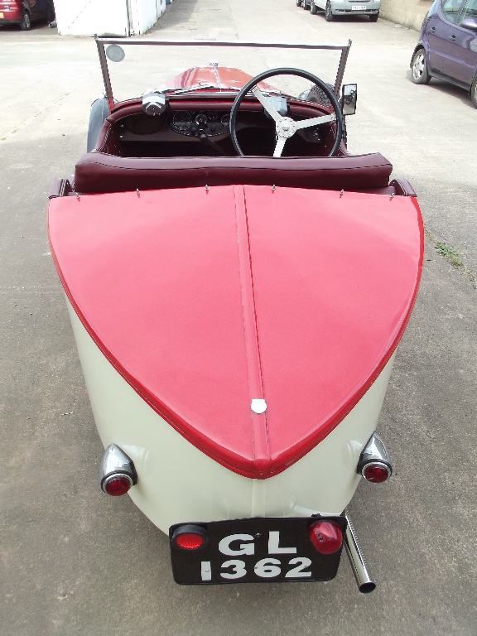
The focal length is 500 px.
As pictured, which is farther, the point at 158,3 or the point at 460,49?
the point at 158,3

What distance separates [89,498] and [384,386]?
1.32 metres

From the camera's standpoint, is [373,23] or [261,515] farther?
[373,23]

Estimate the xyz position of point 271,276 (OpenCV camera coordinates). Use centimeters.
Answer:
(10, -13, 158)

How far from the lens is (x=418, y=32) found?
14.7 m

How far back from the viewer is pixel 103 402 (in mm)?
1579

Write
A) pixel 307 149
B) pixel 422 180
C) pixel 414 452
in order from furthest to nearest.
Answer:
pixel 422 180 → pixel 307 149 → pixel 414 452

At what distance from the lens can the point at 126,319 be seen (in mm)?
1494

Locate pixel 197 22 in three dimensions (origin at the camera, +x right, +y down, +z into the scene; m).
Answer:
(-1.34, -9.64, 16.23)

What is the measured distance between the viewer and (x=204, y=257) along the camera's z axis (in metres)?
1.63

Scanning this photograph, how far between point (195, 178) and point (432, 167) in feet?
14.9

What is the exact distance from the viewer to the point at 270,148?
3.49 metres

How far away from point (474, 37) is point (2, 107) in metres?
7.05

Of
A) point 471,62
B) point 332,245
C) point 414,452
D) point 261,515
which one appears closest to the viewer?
point 261,515

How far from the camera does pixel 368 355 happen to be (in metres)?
1.45

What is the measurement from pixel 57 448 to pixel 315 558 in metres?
1.38

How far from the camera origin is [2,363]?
2803 millimetres

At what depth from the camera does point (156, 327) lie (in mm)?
1465

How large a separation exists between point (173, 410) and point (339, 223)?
93cm

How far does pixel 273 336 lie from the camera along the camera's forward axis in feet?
4.71

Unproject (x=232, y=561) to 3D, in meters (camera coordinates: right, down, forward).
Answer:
(-0.02, 0.70, 1.43)

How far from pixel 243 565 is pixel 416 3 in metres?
17.8

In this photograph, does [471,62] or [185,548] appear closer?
[185,548]
